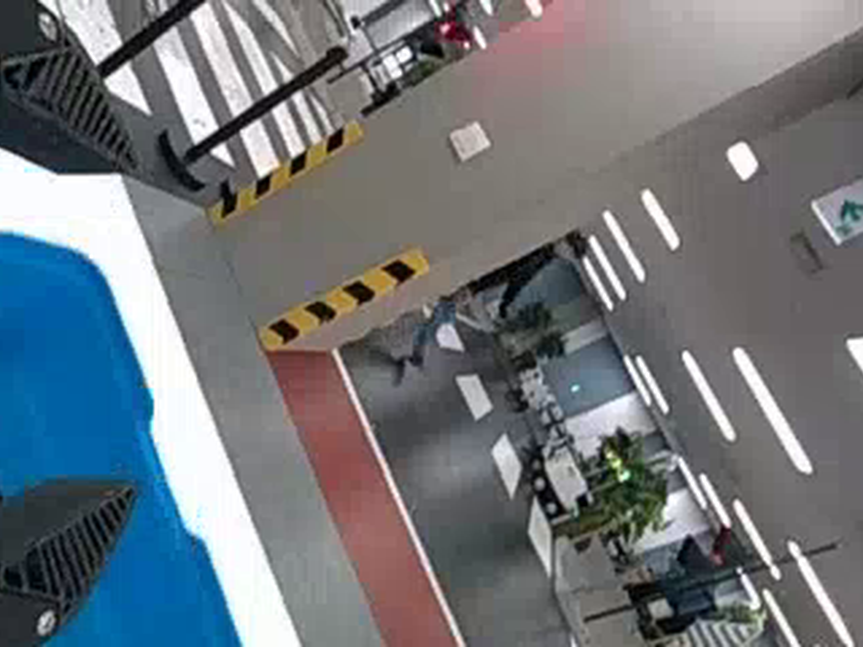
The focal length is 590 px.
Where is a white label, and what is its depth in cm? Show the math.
Pixel: (850, 208)
Edges: (840, 188), (862, 234)
Apparent size = √((862 − 840)² + (234 − 188)²) = 51 px
Actual size ≈ 23.0 cm
Distance = focal length × actual size ÷ apparent size = 590 × 23.0 ÷ 51 = 266.1 cm
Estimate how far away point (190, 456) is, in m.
0.515
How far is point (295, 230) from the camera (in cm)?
255.1
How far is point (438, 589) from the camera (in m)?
3.188
